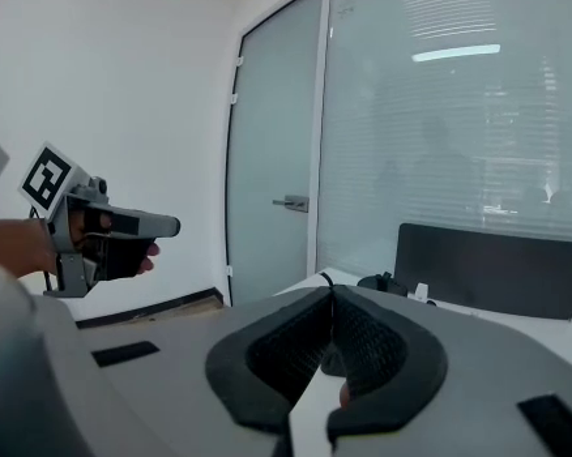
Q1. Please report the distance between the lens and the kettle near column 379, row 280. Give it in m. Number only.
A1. 0.356

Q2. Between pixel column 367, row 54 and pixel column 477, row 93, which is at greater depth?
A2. pixel column 367, row 54

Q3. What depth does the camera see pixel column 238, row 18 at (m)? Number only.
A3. 1.237

